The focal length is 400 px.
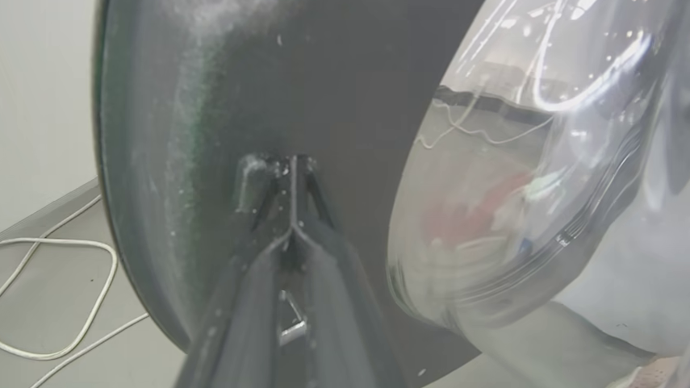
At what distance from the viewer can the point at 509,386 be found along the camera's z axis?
0.619 meters

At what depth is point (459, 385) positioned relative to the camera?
0.615 metres

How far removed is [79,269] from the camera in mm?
716

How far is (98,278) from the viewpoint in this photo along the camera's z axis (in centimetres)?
70.3

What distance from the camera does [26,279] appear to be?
0.693 meters

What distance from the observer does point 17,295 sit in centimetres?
66.8

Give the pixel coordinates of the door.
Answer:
[288,27]

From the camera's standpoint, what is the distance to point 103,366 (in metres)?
0.595

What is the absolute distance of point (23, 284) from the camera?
68.5 cm
